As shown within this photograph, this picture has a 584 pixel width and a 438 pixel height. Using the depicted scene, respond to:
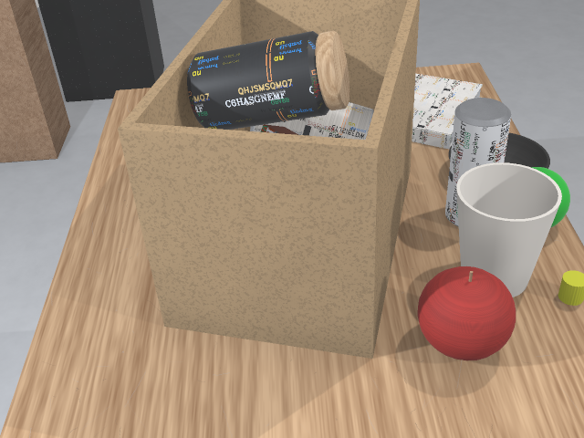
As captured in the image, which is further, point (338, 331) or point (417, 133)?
point (417, 133)

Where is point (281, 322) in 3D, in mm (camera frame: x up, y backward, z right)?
(-92, -631, -9)

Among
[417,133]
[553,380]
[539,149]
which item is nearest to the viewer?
[553,380]

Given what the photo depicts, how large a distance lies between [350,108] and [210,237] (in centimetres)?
23.6

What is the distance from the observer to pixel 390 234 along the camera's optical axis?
67.4 cm

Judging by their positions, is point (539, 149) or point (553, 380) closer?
point (553, 380)

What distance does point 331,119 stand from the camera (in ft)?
2.38

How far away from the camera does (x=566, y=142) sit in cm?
213.3

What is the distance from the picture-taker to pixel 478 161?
0.71m

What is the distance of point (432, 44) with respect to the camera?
8.939 ft

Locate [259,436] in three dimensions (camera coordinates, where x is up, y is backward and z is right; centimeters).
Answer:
(-17.7, -57.3, -2.6)

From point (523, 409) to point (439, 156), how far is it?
377mm

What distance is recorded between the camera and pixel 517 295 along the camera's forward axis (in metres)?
0.68

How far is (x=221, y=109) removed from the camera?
2.017ft

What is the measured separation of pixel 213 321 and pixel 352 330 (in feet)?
0.43

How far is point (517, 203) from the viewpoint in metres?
0.69

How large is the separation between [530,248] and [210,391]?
30.9 cm

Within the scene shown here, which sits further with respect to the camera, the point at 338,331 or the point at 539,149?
the point at 539,149

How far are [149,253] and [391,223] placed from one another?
226 millimetres

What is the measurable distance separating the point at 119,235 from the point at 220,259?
231 mm

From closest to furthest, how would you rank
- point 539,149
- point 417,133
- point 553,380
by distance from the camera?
point 553,380 < point 539,149 < point 417,133

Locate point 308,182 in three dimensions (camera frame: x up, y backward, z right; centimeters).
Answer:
(2.8, -52.9, 1.3)

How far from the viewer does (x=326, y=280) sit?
587mm
